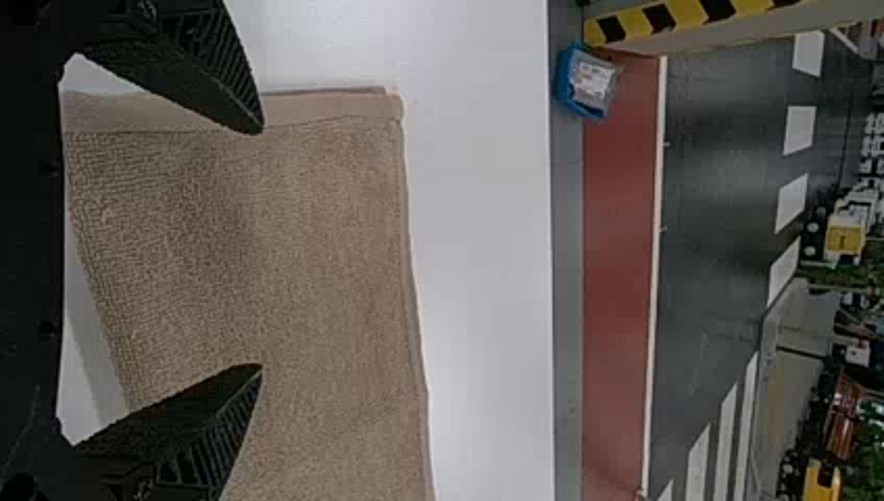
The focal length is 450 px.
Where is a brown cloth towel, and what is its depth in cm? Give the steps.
Pixel: (240, 230)
Edge pixels: (99, 307), (411, 286)
Size in pixels = √((411 - 99)² + (307 - 286)²) = 313 px
True size ≈ 16.8 cm
Depth = focal length × true size / size in pixels = 450 × 16.8 / 313 = 24.2 cm
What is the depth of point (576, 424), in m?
2.355
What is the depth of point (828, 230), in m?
6.782
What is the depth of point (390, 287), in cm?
29.3
